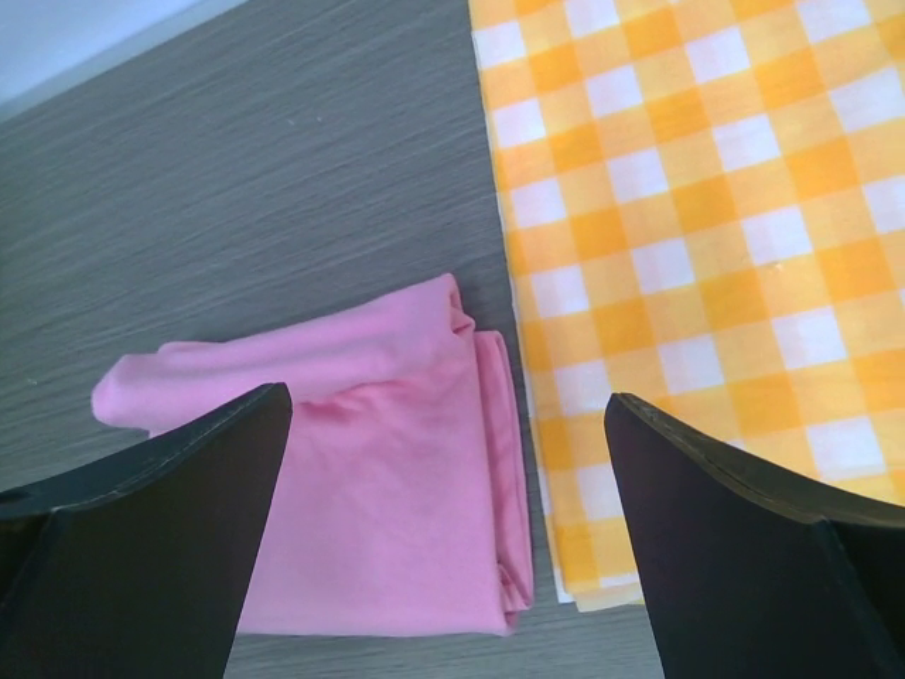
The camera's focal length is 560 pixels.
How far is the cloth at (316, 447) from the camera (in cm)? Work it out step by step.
Real span ≈ 16.4 cm
Endpoints: (287, 329), (363, 634)
Span in pixels = √((363 - 287)² + (634 - 329)²) = 314 px
Depth = focal length × real span / span in pixels = 560 × 16.4 / 314 = 29.2 cm
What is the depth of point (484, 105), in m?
0.316
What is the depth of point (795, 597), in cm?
6.8
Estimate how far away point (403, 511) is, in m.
0.279
